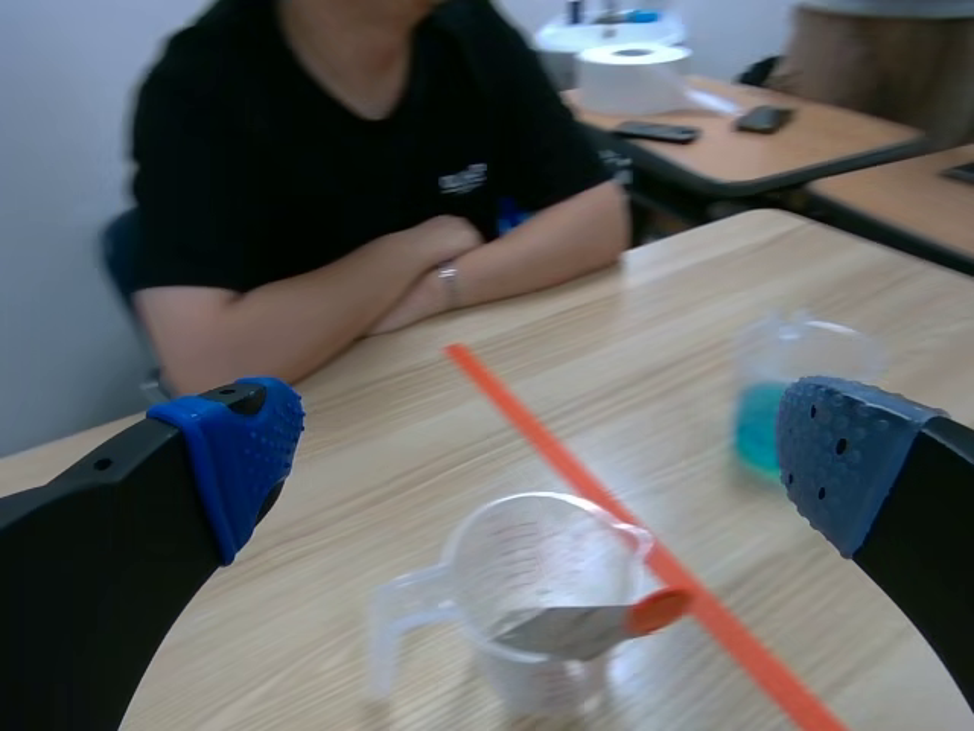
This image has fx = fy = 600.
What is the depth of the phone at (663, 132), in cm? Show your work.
Actual size ≈ 15.5 cm
Edges: (617, 128), (699, 136)
Size in pixels = √((699 − 617)² + (136 − 128)²) = 82 px
Depth = focal length × actual size / size in pixels = 600 × 15.5 / 82 = 113.4 cm
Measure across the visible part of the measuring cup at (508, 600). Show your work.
Actual size ≈ 9.9 cm
Edges: (498, 693), (520, 496)
Size in pixels = √((520 − 498)² + (693 − 496)²) = 198 px
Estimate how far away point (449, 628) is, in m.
0.359
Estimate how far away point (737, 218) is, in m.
0.826
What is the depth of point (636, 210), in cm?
154.4
